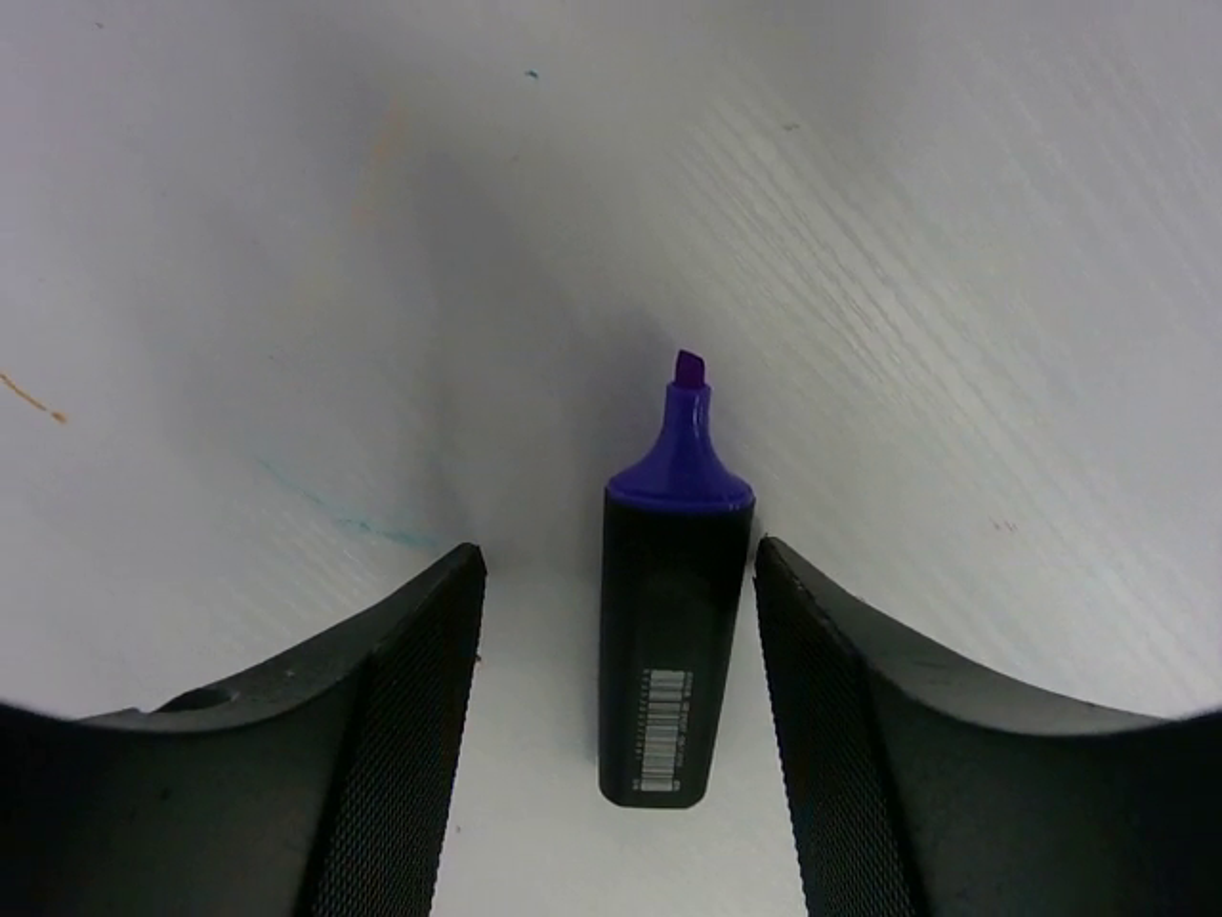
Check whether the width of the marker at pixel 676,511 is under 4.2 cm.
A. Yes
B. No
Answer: A.
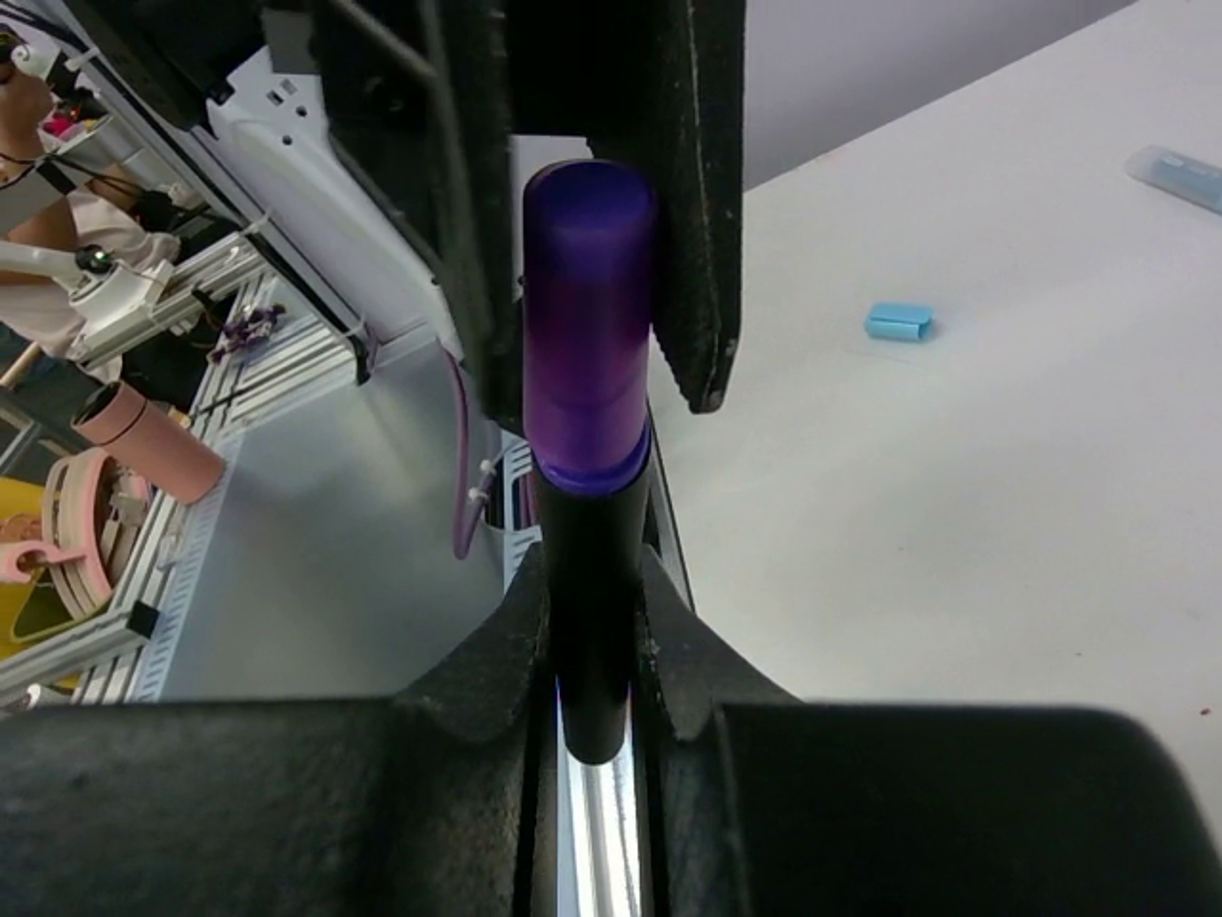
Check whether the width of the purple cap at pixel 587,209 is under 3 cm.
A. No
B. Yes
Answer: B.
